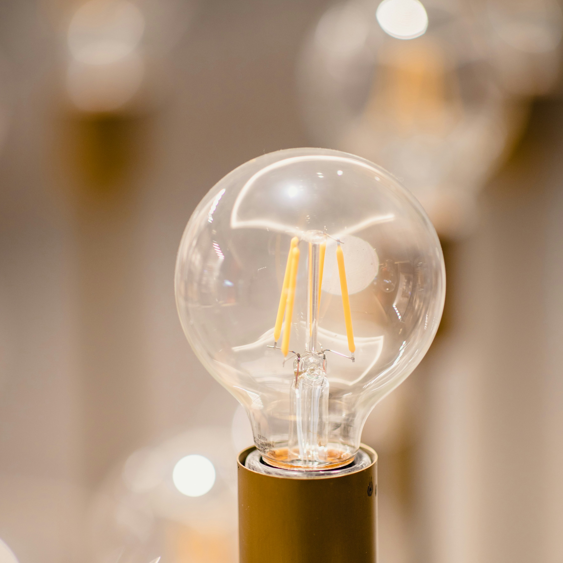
width across the glass globe of bulb at <309, 296> (meters): 0.082
the glass globe of bulb at <309, 296> observed depth (meters): 0.366
